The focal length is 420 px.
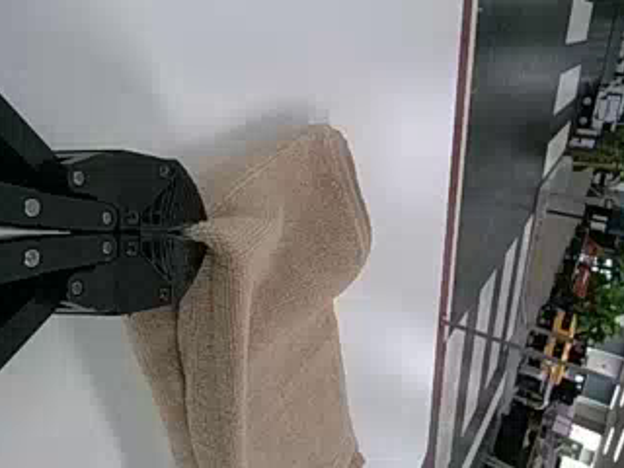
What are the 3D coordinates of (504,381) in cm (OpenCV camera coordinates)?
(324.1, 248.9, 686.2)

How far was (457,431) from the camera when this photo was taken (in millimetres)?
4979

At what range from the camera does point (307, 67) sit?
307 mm

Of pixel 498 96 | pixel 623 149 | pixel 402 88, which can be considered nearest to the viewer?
pixel 402 88

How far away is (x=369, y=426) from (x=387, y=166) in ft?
1.121

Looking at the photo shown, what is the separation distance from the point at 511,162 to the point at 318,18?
469.7cm

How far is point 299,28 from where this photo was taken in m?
0.292

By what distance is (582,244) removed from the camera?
11.790m

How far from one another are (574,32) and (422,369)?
686.1 centimetres

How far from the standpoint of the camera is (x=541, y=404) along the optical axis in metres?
7.487

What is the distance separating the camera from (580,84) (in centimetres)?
693.9

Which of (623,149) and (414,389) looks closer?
(414,389)

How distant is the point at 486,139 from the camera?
356.9 centimetres

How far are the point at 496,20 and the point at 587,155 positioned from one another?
5611 millimetres

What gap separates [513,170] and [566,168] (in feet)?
12.066

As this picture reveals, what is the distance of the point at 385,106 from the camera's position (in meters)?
0.395

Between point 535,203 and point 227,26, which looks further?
point 535,203

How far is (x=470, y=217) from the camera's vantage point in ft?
12.131

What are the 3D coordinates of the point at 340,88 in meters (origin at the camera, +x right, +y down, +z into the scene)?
(0.023, -0.117, 0.340)

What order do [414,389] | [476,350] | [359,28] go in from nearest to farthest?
[359,28] → [414,389] → [476,350]

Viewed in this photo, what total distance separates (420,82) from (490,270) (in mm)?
4644

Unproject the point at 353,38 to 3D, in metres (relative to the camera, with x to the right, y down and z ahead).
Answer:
(0.034, -0.158, 0.336)

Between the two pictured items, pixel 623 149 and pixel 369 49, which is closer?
pixel 369 49
